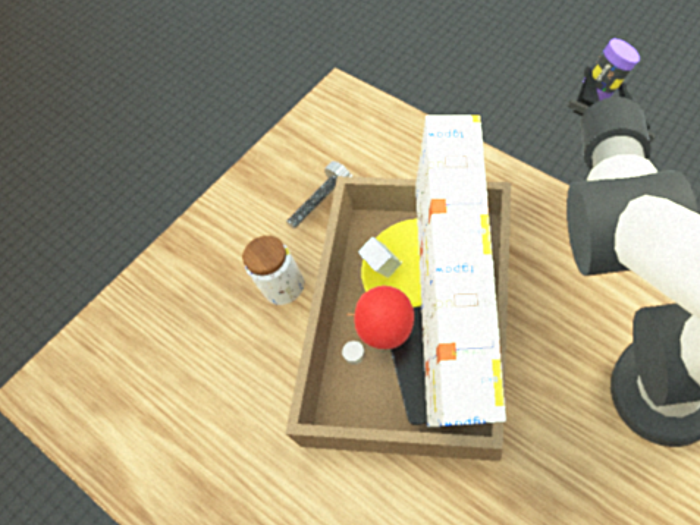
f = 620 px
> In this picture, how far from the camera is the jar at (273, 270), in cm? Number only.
85.6
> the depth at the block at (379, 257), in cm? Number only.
87.1
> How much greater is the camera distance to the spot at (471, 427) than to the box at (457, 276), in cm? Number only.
18.2
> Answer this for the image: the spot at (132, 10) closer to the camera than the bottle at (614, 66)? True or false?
False
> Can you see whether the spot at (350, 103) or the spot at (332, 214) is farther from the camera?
spot at (350, 103)
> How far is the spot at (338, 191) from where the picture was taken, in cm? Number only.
93.0
